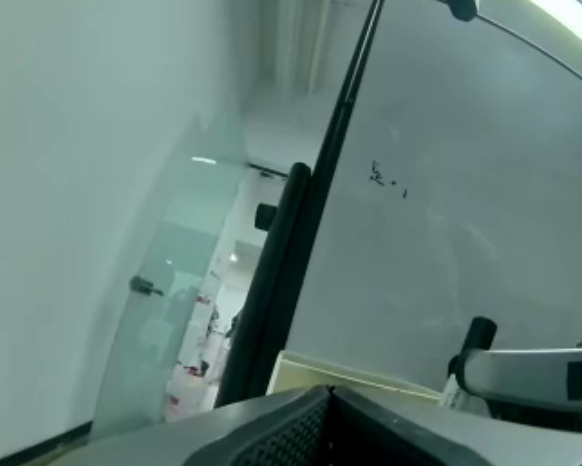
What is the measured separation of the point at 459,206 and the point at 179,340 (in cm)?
222.1

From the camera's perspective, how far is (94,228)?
1.158 meters

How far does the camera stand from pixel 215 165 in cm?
213.3

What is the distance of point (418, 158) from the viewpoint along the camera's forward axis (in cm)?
29.1

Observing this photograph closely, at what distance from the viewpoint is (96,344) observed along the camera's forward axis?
1239 mm

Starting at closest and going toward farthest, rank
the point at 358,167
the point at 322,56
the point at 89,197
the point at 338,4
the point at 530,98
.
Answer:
1. the point at 358,167
2. the point at 530,98
3. the point at 89,197
4. the point at 338,4
5. the point at 322,56

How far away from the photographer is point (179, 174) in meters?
1.731

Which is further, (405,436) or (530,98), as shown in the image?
(530,98)

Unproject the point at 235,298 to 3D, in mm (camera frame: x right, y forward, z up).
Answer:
(-519, 2482, -606)

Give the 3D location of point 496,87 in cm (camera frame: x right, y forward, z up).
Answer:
(33.5, 35.7, 25.5)

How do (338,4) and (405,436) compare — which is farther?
(338,4)

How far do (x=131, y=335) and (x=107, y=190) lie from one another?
855 millimetres

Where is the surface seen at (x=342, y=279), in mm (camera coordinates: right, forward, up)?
(46, 240, -42)

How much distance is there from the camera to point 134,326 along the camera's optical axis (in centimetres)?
150.3

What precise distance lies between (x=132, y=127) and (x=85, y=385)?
4.372ft

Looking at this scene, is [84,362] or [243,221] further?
[243,221]

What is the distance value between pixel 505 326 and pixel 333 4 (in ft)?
8.701

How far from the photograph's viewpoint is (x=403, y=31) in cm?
39.0

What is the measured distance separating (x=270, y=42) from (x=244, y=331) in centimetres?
271.3

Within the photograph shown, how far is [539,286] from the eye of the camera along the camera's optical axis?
0.238m

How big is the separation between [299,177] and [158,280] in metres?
1.698

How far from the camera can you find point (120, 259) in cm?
136.0

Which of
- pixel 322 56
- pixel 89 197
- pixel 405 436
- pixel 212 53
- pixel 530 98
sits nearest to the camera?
pixel 405 436
